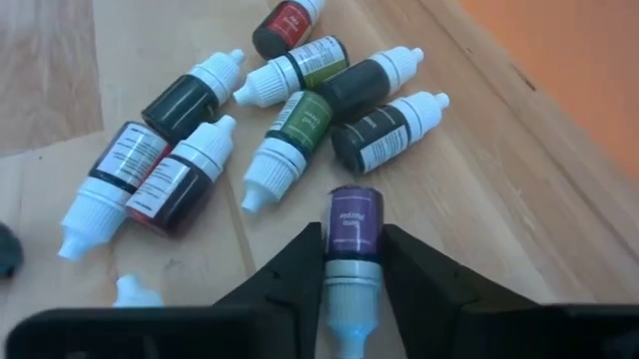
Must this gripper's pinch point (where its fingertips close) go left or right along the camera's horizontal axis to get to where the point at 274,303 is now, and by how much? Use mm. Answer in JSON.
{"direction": "left", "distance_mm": 19}

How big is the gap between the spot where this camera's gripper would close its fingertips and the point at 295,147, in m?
0.036

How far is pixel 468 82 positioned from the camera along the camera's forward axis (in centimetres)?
14.4

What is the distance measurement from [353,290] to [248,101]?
0.082 m

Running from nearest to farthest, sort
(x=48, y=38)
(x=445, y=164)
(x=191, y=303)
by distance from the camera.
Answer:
(x=191, y=303) → (x=445, y=164) → (x=48, y=38)

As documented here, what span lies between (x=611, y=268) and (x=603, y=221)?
17 millimetres

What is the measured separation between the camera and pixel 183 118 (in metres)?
0.117

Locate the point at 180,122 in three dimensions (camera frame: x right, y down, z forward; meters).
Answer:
(-0.050, -0.021, 0.116)

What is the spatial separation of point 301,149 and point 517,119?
0.094 metres

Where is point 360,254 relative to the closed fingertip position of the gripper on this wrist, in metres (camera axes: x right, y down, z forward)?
(0.001, 0.003, -0.016)

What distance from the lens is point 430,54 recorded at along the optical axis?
15.1 cm

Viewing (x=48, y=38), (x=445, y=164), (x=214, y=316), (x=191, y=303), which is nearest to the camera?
(x=214, y=316)

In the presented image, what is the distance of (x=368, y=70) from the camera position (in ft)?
0.406

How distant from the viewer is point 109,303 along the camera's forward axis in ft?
0.338

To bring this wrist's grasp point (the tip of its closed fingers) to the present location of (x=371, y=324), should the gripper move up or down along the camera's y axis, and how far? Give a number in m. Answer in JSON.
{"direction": "down", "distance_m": 0.022}

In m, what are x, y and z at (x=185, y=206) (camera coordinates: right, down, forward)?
(-0.043, 0.008, 0.104)

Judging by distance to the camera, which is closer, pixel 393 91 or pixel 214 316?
pixel 214 316

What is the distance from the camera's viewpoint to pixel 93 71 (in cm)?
14.6

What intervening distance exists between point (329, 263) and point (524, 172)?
0.282 feet

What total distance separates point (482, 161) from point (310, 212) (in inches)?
2.77

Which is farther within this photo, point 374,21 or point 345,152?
point 374,21

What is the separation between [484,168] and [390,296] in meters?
0.066

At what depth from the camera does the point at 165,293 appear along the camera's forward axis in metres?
0.105

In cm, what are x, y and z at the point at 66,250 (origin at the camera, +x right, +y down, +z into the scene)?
(-7.8, 2.2, 9.9)

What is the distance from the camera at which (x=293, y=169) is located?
108 mm

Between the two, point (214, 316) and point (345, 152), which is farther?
point (345, 152)

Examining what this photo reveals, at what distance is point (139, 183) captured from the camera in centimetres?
10.8
